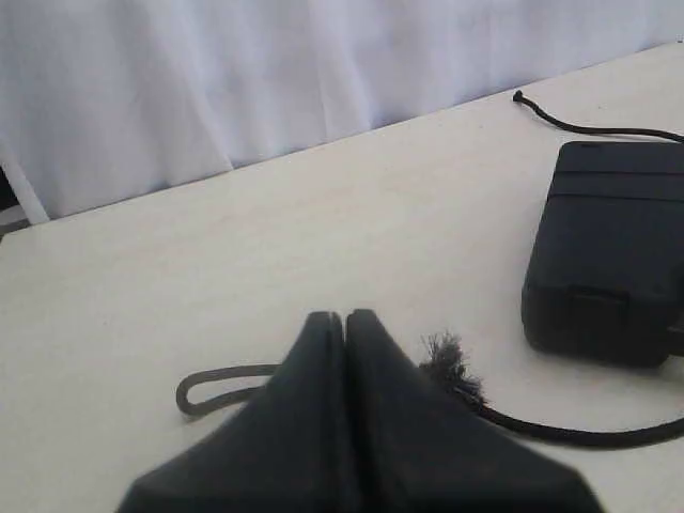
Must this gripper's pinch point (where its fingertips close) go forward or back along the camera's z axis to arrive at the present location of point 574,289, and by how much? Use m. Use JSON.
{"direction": "forward", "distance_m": 0.186}

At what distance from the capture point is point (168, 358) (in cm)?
40.0

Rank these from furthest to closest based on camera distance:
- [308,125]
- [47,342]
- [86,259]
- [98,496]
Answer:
[308,125] → [86,259] → [47,342] → [98,496]

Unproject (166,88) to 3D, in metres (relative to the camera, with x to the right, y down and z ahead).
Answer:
(-0.194, -0.161, 0.590)

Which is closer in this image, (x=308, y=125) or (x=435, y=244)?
(x=435, y=244)

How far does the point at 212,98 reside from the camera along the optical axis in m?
0.620

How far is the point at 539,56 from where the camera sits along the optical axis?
2.431 feet

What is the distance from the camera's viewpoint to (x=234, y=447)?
6.5 centimetres

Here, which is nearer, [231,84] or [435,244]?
[435,244]

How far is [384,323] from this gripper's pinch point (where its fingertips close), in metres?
0.277

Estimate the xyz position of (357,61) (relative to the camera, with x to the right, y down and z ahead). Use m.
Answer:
(0.022, -0.214, 0.657)

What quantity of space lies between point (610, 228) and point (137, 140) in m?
0.498

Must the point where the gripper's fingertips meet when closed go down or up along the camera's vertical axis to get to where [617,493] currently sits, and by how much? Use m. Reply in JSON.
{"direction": "down", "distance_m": 0.098}

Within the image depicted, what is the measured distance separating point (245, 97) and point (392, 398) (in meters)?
0.597

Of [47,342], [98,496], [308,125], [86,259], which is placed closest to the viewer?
[98,496]

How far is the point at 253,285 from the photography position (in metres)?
0.461

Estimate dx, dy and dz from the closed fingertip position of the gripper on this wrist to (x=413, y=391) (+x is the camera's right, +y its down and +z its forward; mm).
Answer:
(9, -8, -40)

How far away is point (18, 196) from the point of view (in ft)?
1.951

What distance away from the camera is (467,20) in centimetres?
67.8

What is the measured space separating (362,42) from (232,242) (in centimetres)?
30.2

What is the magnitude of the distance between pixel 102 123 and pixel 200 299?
0.265 metres

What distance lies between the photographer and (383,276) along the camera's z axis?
1.450 ft

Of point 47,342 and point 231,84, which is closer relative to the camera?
point 47,342

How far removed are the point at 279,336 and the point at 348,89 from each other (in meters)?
0.380

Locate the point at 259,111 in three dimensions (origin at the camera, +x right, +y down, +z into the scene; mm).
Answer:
(-99, -149, 647)

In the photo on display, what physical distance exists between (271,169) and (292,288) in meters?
0.250

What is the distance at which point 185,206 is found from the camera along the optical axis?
24.02 inches
